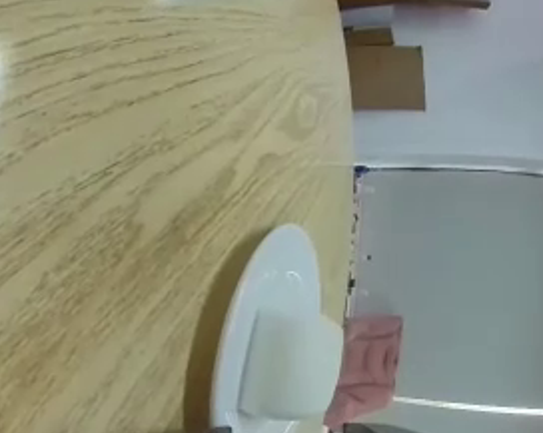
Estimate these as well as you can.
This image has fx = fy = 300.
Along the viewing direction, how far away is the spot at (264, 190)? around 5.8 in
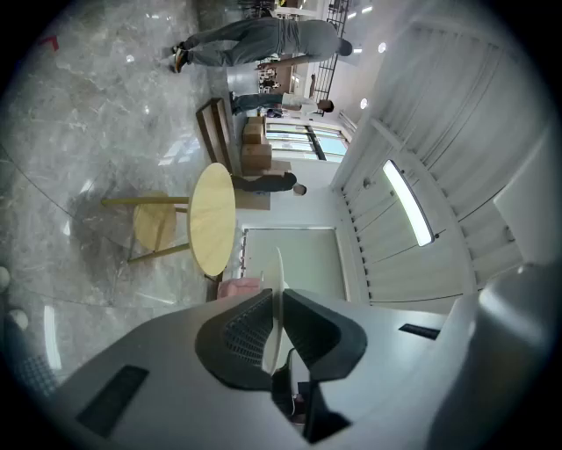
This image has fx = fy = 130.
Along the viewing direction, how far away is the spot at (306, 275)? around 87.9 in
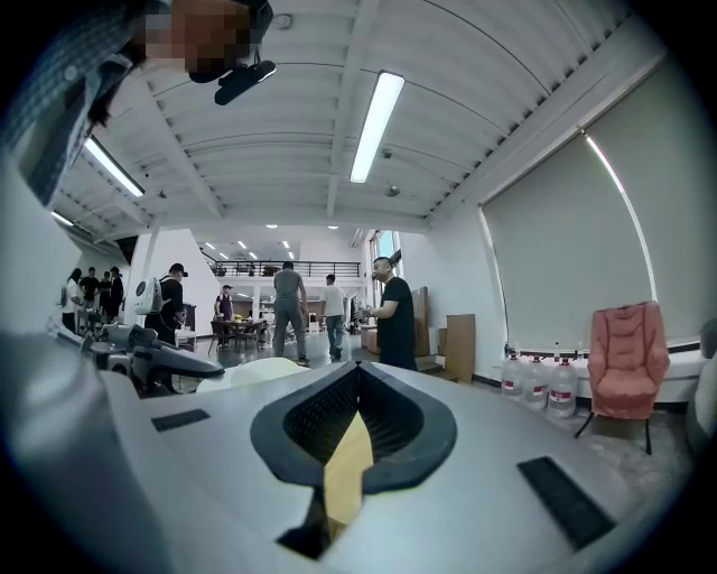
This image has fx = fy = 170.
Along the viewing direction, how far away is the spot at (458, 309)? around 84.0 in
